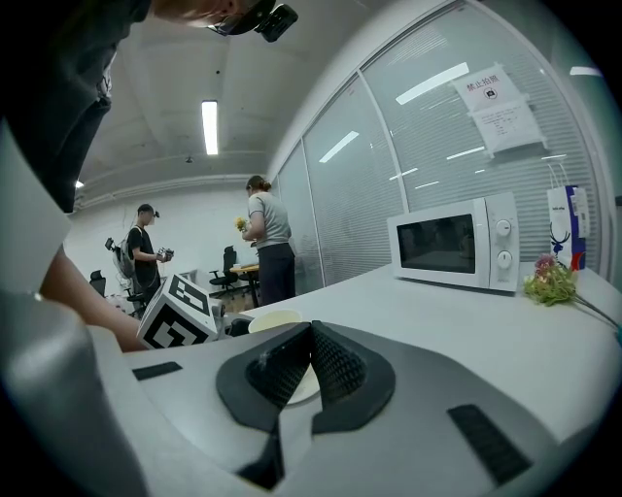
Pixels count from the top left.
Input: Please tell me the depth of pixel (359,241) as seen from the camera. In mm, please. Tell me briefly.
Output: In camera coordinates, pixel (359,241) has a depth of 1154 mm.
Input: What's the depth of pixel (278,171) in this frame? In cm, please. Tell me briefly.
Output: Pixel (278,171) has a depth from the camera of 239.2 cm.
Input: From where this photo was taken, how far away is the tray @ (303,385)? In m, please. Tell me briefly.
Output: Looking through the camera, the tray @ (303,385) is about 0.165 m away.
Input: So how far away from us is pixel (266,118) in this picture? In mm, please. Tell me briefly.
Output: In camera coordinates, pixel (266,118) has a depth of 2179 mm.
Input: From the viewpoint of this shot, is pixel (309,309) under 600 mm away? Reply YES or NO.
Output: YES
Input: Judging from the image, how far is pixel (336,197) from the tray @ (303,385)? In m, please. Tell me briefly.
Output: The distance separating pixel (336,197) and the tray @ (303,385) is roughly 1.332 m.
